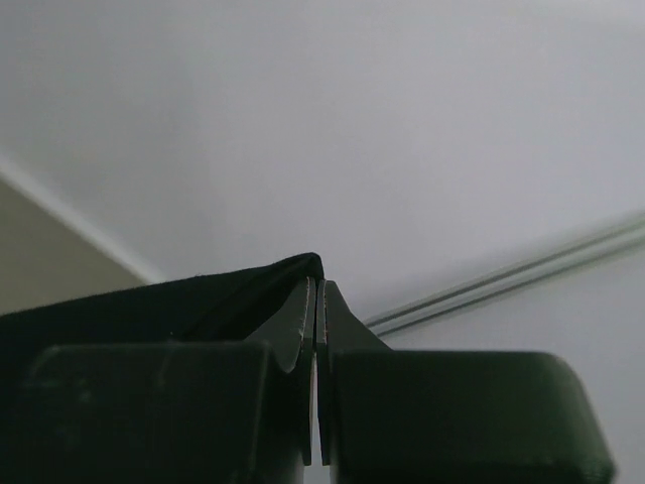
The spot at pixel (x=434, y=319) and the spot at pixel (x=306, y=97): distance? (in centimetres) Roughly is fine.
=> 38 centimeters
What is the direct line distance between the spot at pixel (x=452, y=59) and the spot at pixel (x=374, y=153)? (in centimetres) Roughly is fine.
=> 13 centimeters
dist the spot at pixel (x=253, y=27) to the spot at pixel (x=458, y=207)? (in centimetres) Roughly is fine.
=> 32 centimeters
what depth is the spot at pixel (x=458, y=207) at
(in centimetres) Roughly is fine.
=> 52 centimeters
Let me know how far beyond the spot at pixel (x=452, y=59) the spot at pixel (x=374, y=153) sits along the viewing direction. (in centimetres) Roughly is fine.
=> 7 centimeters
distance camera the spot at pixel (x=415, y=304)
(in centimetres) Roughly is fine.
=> 63 centimeters
